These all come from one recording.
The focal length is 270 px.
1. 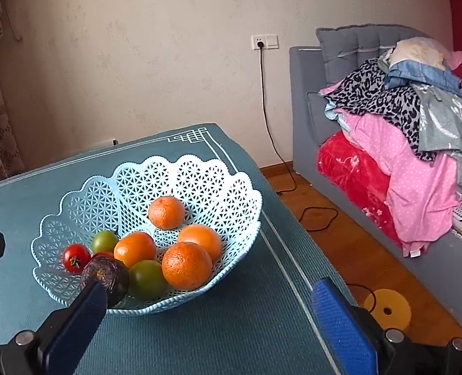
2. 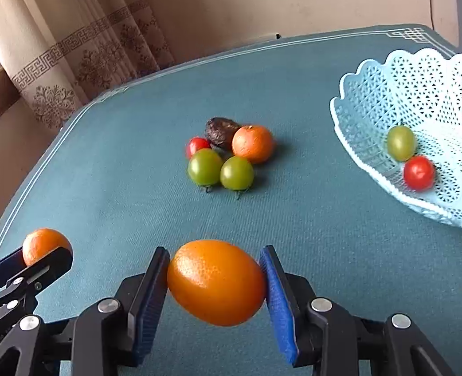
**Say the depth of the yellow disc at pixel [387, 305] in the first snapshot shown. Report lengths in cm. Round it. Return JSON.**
{"result_cm": 77}

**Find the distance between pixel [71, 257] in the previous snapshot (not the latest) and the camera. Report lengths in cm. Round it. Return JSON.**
{"result_cm": 20}

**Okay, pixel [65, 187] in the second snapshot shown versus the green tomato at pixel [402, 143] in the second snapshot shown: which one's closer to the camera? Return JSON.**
{"result": "green tomato at pixel [402, 143] in the second snapshot shown"}

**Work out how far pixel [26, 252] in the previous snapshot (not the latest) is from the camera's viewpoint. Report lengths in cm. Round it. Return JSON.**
{"result_cm": 26}

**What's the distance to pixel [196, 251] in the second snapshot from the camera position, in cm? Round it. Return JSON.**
{"result_cm": 11}

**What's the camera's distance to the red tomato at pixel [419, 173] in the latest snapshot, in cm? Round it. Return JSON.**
{"result_cm": 17}

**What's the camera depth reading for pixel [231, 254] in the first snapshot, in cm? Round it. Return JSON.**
{"result_cm": 22}

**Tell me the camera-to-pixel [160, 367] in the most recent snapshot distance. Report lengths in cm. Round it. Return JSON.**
{"result_cm": 16}

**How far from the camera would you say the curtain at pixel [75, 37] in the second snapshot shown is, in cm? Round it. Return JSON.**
{"result_cm": 65}

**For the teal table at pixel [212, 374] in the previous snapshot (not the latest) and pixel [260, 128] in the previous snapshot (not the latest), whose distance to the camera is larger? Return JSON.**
{"result": "pixel [260, 128] in the previous snapshot (not the latest)"}

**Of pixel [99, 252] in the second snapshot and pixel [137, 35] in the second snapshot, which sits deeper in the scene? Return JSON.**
{"result": "pixel [137, 35] in the second snapshot"}

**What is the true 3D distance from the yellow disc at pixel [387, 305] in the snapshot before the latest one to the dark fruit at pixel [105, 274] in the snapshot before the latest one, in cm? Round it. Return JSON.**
{"result_cm": 96}

